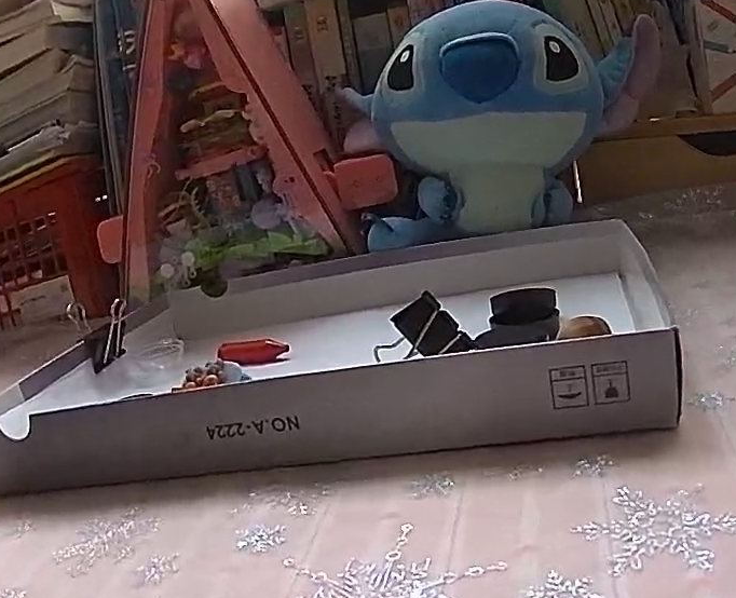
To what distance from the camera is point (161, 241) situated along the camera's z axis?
55.4cm

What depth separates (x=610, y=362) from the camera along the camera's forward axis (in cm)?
25.5

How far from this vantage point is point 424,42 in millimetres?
494

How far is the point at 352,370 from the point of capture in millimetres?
275

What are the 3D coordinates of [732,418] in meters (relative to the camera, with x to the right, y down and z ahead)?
(0.125, 0.039, 0.255)

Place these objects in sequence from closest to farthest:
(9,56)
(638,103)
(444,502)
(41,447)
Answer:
(444,502)
(41,447)
(638,103)
(9,56)

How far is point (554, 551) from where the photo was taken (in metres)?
0.204

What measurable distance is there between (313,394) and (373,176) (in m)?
0.286

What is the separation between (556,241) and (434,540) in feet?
0.936

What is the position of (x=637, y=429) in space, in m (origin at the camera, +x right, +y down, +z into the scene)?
(0.091, 0.043, 0.259)

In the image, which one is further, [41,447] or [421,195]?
[421,195]

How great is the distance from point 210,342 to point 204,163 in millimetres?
125

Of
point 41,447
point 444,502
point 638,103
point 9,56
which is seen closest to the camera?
point 444,502

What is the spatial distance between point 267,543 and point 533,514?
3.25 inches

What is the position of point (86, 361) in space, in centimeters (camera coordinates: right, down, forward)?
(-16.1, 3.0, 43.8)

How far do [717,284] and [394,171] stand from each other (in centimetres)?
22.9

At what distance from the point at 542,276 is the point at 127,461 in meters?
0.273

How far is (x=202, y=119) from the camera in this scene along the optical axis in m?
0.539

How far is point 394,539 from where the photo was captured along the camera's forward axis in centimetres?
22.7

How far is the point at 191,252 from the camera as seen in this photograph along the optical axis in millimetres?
549

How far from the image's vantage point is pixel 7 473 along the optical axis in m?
0.322

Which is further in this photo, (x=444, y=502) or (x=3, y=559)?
(x=3, y=559)

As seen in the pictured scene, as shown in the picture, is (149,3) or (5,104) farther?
(5,104)
